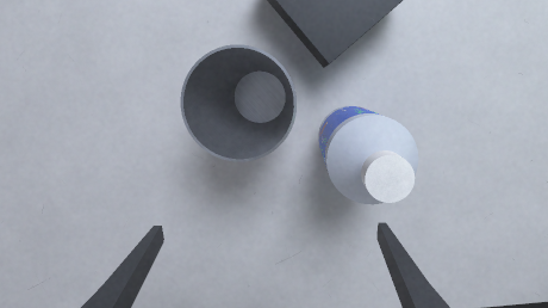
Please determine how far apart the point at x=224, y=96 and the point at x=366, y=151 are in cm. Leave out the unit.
16.3
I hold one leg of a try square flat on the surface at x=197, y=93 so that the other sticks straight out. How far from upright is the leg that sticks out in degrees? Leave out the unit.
88
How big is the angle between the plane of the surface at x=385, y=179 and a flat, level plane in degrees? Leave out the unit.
0
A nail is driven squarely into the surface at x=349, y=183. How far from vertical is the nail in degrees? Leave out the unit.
56
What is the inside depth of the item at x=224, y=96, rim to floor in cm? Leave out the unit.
12.5
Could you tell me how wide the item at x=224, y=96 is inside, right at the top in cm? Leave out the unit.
7.7
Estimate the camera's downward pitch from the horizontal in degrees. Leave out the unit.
77
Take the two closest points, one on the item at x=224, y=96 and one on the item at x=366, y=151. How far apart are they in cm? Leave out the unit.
3.2
